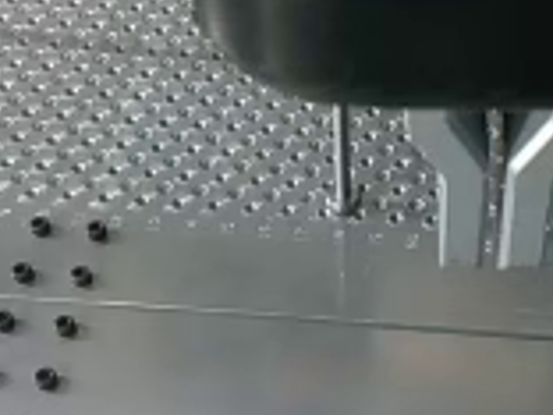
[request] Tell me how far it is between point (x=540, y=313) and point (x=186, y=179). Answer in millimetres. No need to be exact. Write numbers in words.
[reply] Two hundred ten millimetres.
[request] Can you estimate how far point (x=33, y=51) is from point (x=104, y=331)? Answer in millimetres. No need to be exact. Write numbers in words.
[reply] Two hundred nineteen millimetres.
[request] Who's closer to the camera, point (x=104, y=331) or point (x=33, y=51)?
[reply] Point (x=104, y=331).
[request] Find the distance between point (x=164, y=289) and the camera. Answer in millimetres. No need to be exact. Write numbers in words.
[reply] Five hundred sixty-two millimetres.
